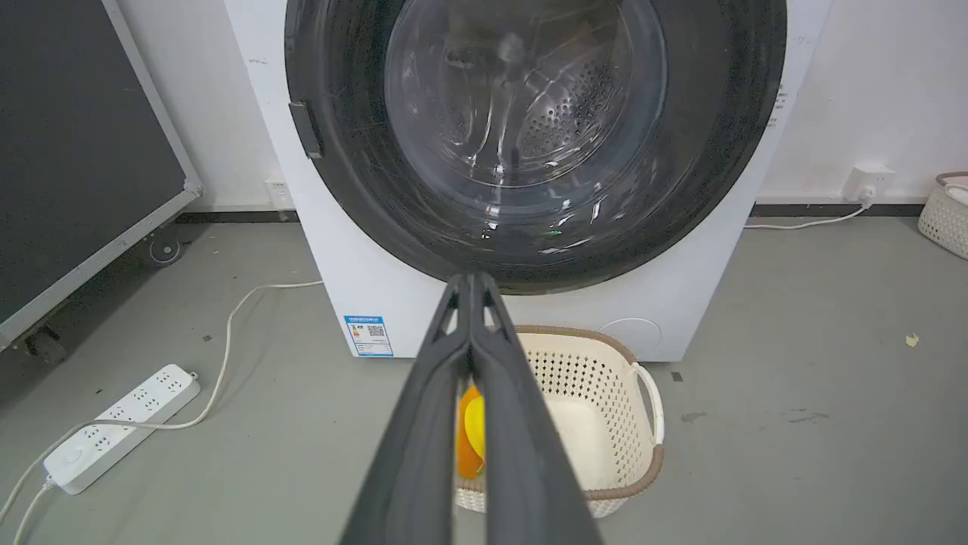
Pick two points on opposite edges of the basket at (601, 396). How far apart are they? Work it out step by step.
Physical size ≈ 23.4 cm
Opposite edges: (573, 328), (641, 491)
Size in the image = sqrt((641 - 573)^2 + (491 - 328)^2) = 177 px
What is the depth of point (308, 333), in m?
0.817
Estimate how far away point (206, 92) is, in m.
0.972
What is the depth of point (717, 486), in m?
0.523
